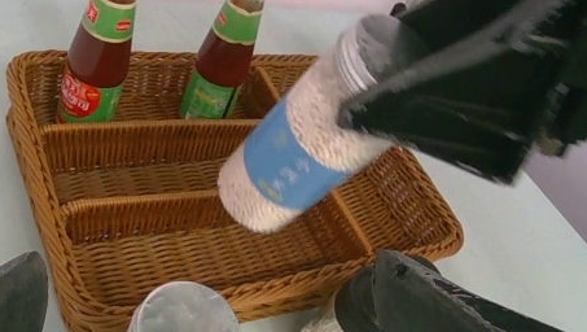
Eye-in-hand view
**Question:** Let me know the depth of point <448, 318>. Roughly is fine.
**Answer:** 10 cm.

**Question:** how much deeper in the frame is point <152, 11> than point <350, 199>
Roughly is fine.
**Answer:** 11 cm.

**Question:** I want to know how far point <487, 138> is from the camera. Roughly is fine.
**Answer:** 25 cm.

**Question:** How far off is point <507, 43> from whoever took this picture? Roughly is fine.
**Answer:** 22 cm.

**Question:** How far is point <450, 195> away from point <487, 138>? Roughly is fine.
**Answer:** 49 cm.

**Question:** camera to point <450, 195> distance pls
Roughly is fine.
**Answer:** 73 cm.

**Question:** Tell me the distance from the viewpoint to point <416, 27>. Roughly is fine.
**Answer:** 30 cm.

